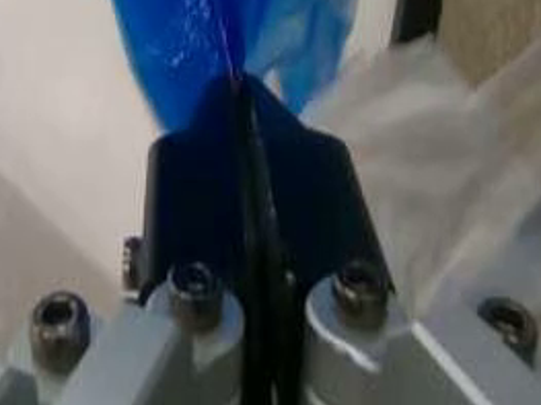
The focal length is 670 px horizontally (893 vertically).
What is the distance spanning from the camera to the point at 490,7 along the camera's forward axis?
0.64 metres

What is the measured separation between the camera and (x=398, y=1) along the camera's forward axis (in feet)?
2.20

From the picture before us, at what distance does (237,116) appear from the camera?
13.0 centimetres

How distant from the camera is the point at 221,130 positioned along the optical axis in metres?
0.13

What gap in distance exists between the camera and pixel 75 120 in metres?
0.42

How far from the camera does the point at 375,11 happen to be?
25.94 inches

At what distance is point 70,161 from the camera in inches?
16.27

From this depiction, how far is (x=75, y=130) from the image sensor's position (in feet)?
1.37
